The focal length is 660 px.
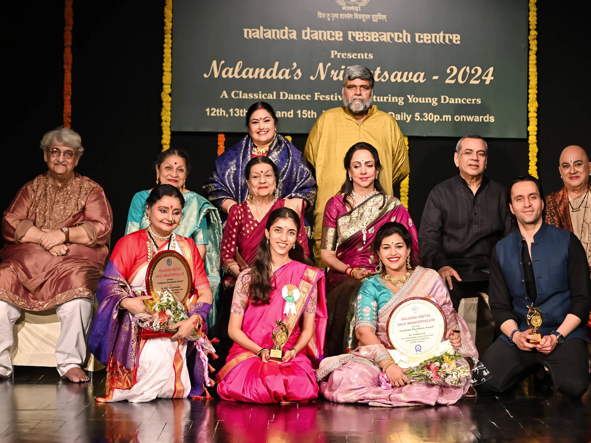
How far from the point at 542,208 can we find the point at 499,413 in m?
1.31

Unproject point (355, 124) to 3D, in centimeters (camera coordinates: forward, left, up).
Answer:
(502, -46, 74)

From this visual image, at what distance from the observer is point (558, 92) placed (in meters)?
5.86

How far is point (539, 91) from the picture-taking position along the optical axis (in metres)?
5.85

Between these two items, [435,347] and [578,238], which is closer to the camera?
[435,347]

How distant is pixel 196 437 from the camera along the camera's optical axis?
2827 mm

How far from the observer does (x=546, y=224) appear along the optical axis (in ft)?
12.7

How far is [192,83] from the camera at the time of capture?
5702 millimetres

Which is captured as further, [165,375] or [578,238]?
[578,238]

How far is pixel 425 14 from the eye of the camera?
573 centimetres

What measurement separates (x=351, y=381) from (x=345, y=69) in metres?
3.16

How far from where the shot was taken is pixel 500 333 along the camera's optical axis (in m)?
4.08

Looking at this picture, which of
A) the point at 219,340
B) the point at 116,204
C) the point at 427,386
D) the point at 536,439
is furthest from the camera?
the point at 116,204

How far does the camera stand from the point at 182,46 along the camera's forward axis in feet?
18.6

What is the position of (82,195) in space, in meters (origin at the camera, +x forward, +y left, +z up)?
(4.62, 1.48, 0.18)

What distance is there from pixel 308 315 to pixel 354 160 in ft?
3.72

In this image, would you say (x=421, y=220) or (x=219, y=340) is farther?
(x=421, y=220)

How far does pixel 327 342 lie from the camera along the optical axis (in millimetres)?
4079

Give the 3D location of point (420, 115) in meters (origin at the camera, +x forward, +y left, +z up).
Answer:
(5.75, -1.09, 0.93)

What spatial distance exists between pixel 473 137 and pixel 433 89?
1.32 meters

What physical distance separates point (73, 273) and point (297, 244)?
1.49 m

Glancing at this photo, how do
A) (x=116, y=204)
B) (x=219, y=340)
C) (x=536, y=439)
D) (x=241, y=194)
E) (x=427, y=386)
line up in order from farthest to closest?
(x=116, y=204) > (x=241, y=194) > (x=219, y=340) > (x=427, y=386) > (x=536, y=439)

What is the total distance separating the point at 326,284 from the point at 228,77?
7.62ft
